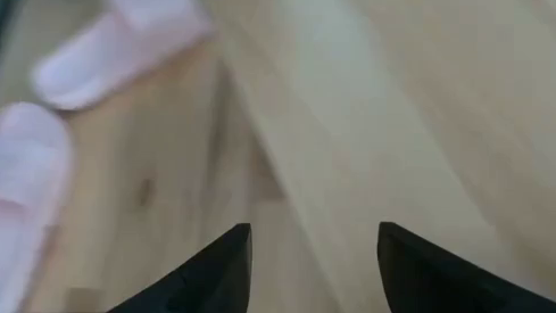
[request] How far should you strafe to line up with the pink slide at (2, 186)?
[reply] Probably 28.7 centimeters left.
[request] How far forward must the end effector still travel before its fingertips draw even with the pink slide at (2, 186)?
[reply] Estimated 23.6 centimeters.
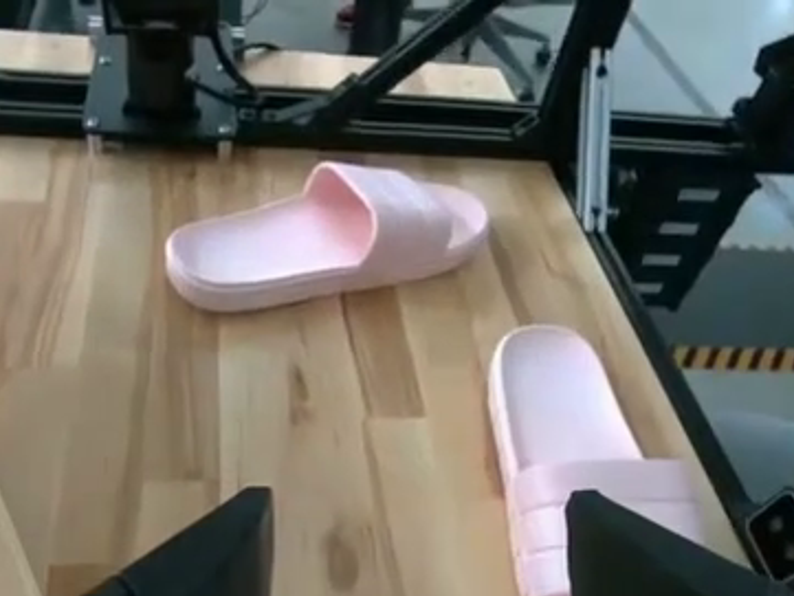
[request] How far should you strafe to line up with the pink slide at (377, 229)?
[reply] Probably 0.4 centimeters left.
[request] How far forward must the end effector still travel before its fingertips draw even with the pink slide at (377, 229)?
[reply] Estimated 41.0 centimeters.
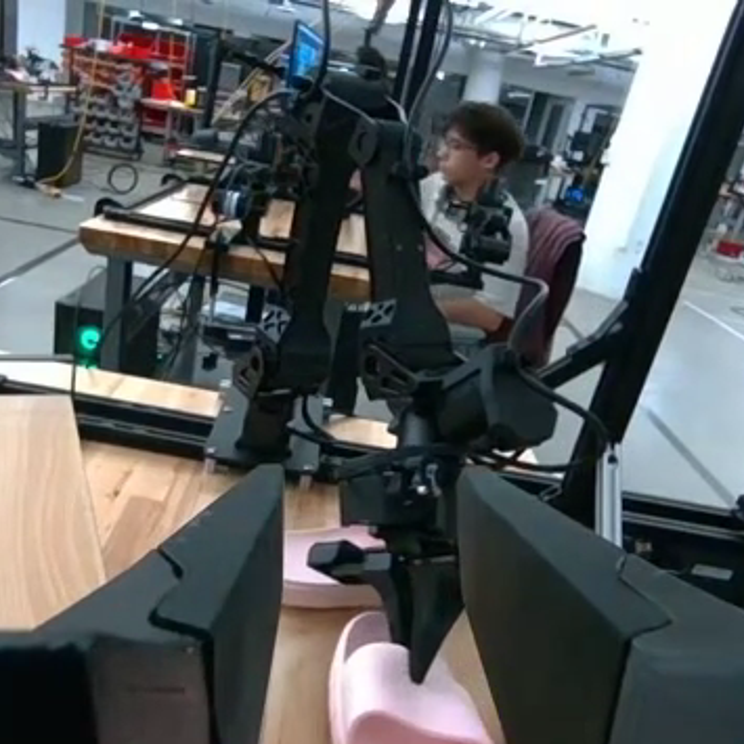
[request] How far should you strafe to line up with the pink slide at (395, 715)?
[reply] Probably 3.6 centimeters right.
[request] How far forward must the end effector still travel before its fingertips draw even with the pink slide at (395, 715)?
[reply] Estimated 22.6 centimeters.
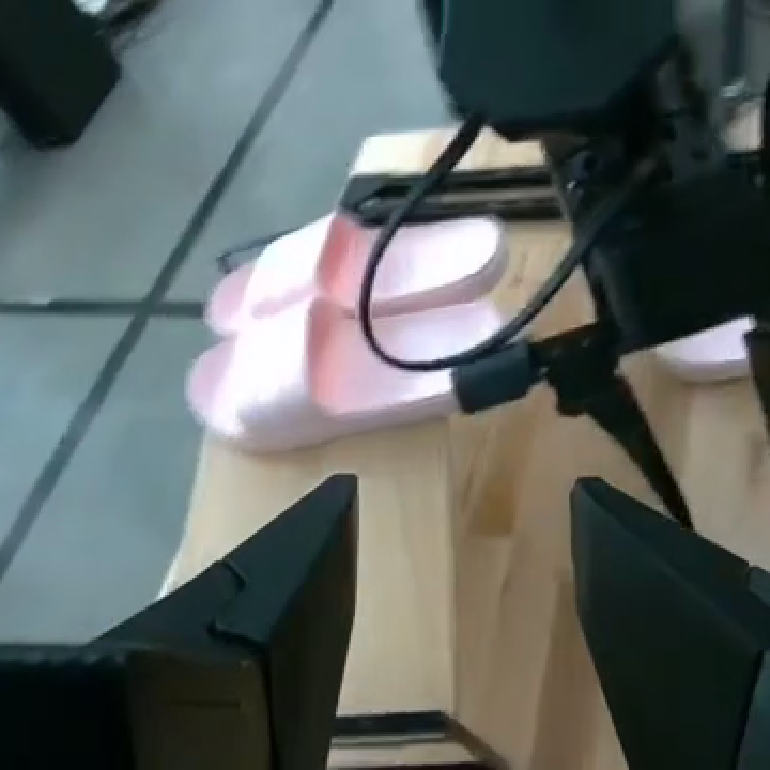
[request] How far forward must the end effector still travel before its fingertips draw even with the pink slide at (441, 268)?
[reply] Estimated 44.6 centimeters.
